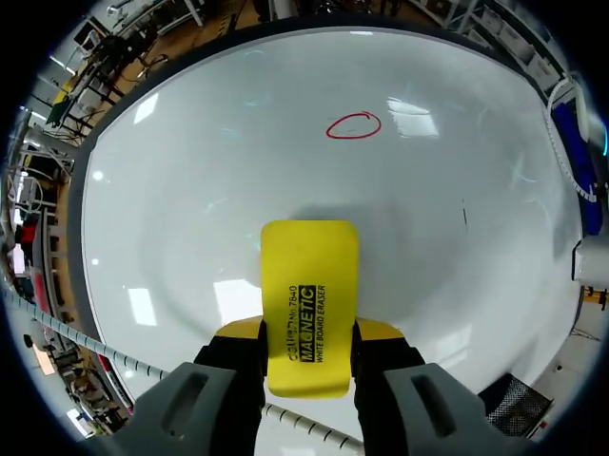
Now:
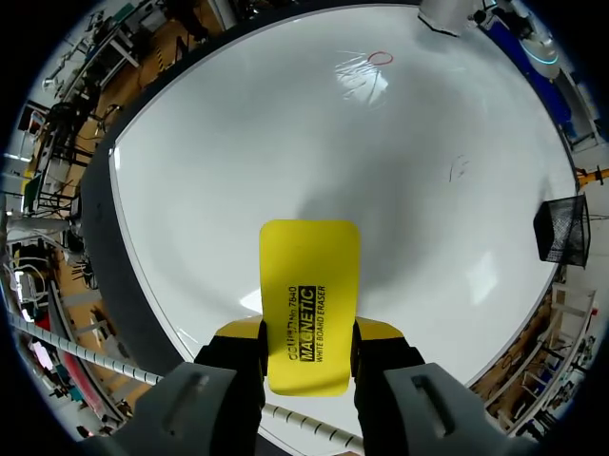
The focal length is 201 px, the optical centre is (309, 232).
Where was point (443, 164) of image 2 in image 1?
hidden
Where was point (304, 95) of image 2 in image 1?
[208, 179]
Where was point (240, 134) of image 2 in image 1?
[146, 207]
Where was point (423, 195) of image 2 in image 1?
hidden
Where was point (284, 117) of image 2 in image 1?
[178, 205]
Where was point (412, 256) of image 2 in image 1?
hidden
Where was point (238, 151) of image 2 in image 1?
[141, 226]
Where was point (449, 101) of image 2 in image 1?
[438, 232]
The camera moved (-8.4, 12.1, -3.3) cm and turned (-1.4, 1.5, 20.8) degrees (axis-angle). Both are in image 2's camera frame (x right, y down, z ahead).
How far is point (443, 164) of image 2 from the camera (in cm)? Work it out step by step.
Same point in image 1: hidden, so can't triangulate
Depth ≈ 15.4 cm
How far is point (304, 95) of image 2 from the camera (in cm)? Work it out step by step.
Same point in image 1: (208, 179)
Lens distortion: too large to triangulate
Depth ≈ 16.2 cm
